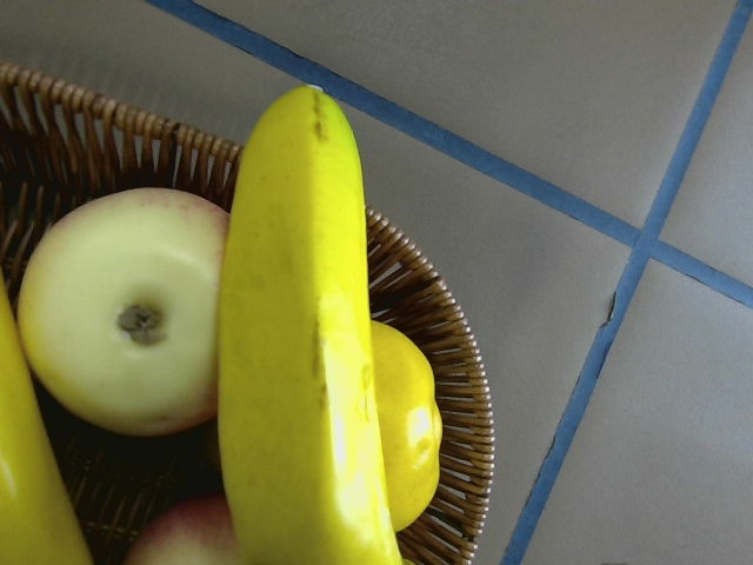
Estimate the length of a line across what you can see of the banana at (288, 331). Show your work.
True span ≈ 4.2 cm
Opposite edges: (219, 339), (370, 323)
Span in the image = √((370 − 219)² + (339 − 323)²) = 152 px
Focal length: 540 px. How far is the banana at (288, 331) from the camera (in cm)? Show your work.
Depth = focal length × true span ÷ span in the image = 540 × 4.2 ÷ 152 = 14.9 cm
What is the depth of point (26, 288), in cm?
15.8
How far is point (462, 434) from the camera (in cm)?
21.9
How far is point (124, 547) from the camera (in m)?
0.218
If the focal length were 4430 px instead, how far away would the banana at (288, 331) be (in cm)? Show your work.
Depth = focal length × true span ÷ span in the image = 4430 × 4.2 ÷ 152 = 122.4 cm
